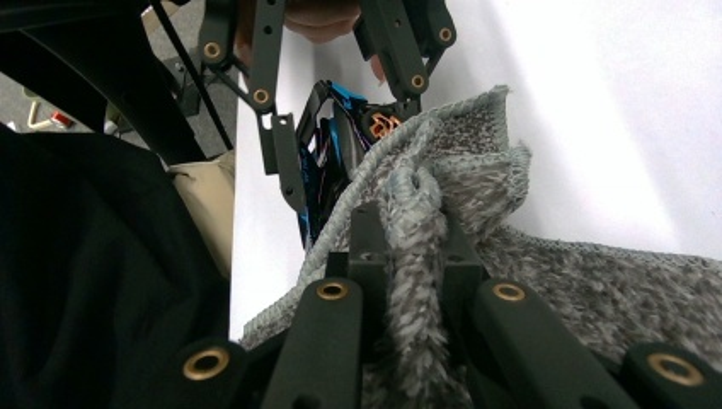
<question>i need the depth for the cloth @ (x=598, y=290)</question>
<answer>9.2 cm.</answer>
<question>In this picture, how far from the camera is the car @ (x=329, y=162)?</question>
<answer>14.6 cm.</answer>
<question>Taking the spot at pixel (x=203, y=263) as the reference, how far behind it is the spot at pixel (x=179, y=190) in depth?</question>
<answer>5.0 cm.</answer>
